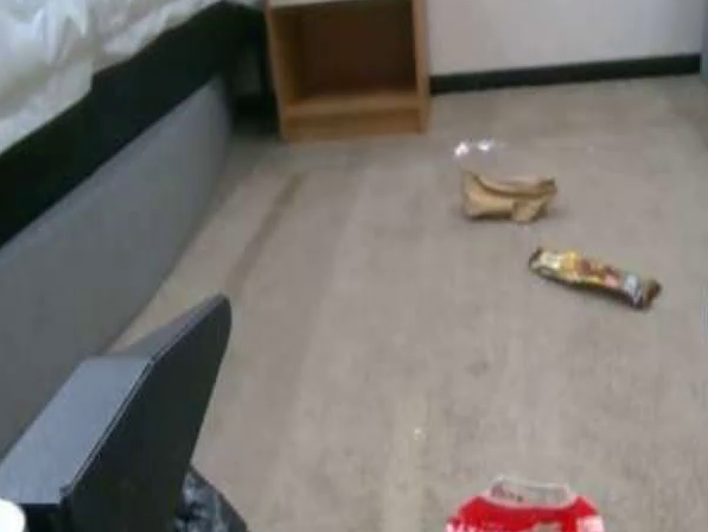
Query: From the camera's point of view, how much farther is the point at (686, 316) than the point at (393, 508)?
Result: 7.0 inches
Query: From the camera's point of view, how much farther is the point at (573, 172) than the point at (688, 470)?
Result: 26.2 inches
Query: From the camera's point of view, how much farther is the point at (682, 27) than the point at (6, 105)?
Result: 36.6 inches
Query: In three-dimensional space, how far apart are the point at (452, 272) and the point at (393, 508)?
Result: 17.2 inches
